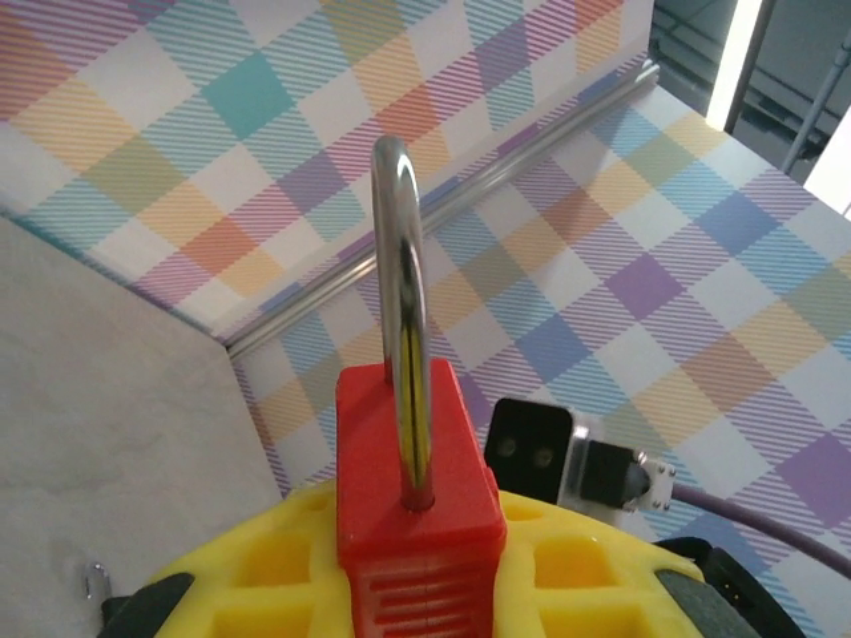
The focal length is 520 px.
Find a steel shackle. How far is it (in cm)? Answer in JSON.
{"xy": [400, 293], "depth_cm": 6.1}
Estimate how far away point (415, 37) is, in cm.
70.2
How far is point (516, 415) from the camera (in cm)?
21.9
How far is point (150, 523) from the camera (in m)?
0.497
